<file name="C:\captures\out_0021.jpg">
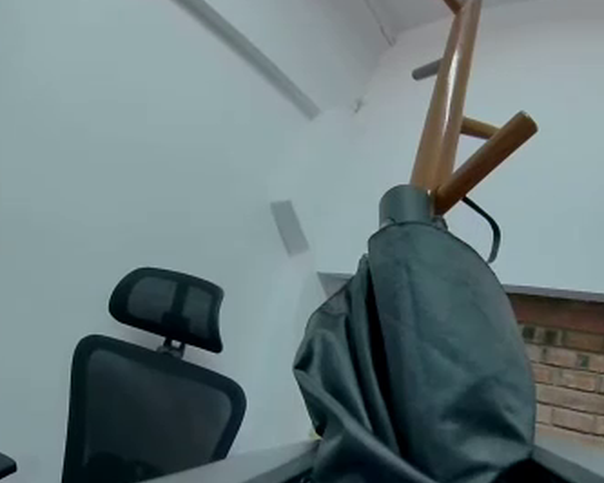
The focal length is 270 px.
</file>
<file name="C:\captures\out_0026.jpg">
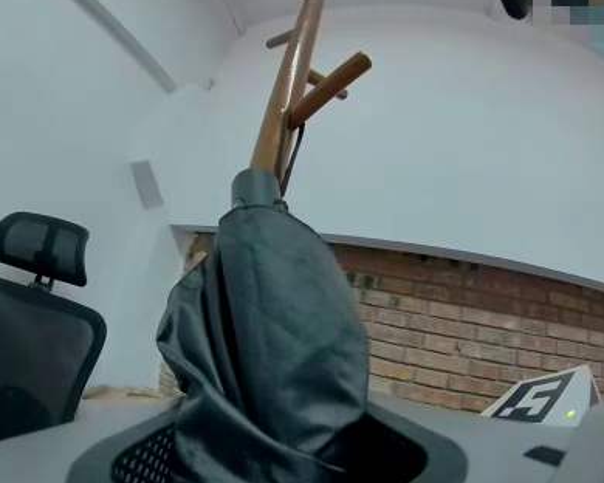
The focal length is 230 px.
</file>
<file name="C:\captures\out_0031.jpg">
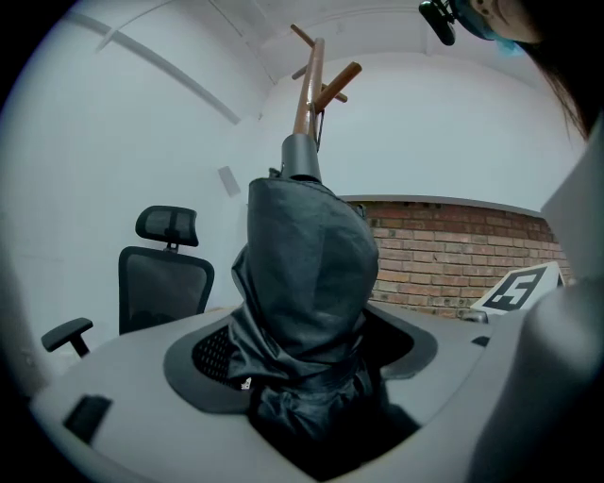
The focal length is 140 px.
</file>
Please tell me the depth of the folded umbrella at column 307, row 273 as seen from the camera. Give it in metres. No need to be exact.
0.07 meters
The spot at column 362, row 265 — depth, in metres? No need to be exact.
0.08 meters
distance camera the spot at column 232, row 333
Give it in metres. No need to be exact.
0.07 meters
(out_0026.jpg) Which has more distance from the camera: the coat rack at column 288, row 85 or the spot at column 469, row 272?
the spot at column 469, row 272
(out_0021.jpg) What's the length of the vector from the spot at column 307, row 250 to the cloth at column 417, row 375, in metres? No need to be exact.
1.13 meters
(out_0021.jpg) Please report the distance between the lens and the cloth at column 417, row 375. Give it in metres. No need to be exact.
0.07 meters
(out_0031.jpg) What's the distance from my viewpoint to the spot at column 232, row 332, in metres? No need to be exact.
0.07 meters
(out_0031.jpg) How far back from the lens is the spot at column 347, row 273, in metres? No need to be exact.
0.07 meters
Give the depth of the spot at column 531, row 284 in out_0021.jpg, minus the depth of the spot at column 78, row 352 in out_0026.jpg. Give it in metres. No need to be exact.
0.13 meters
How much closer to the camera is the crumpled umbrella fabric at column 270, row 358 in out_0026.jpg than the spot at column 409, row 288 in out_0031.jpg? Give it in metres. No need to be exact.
0.55 meters
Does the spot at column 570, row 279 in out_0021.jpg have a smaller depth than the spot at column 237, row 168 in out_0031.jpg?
yes
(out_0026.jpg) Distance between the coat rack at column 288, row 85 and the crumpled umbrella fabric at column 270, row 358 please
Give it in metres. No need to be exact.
0.25 meters
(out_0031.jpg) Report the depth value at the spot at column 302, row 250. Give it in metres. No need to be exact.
0.07 meters
